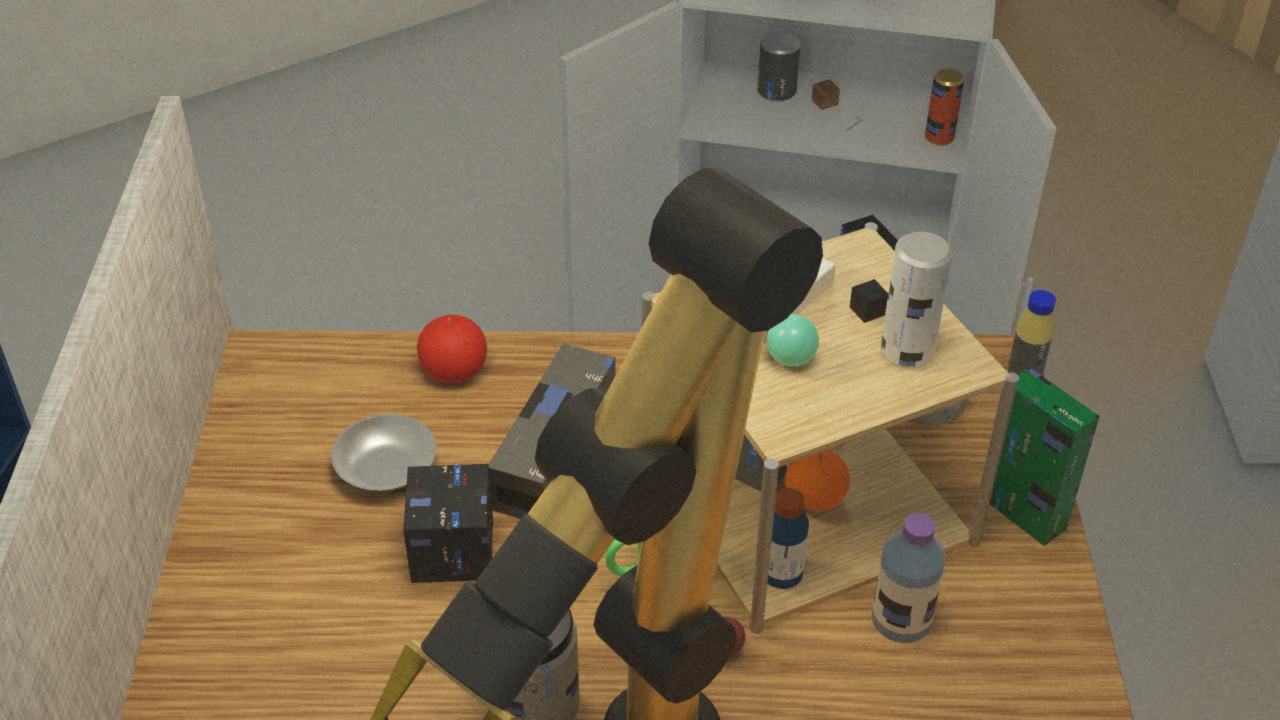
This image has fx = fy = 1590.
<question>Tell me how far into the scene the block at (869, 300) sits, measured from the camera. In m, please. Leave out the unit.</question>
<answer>1.58</answer>
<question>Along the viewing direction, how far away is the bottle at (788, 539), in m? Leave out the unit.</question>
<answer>1.60</answer>
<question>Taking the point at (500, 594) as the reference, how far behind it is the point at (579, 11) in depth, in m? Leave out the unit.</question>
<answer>3.02</answer>
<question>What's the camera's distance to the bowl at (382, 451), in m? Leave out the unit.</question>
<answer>1.80</answer>
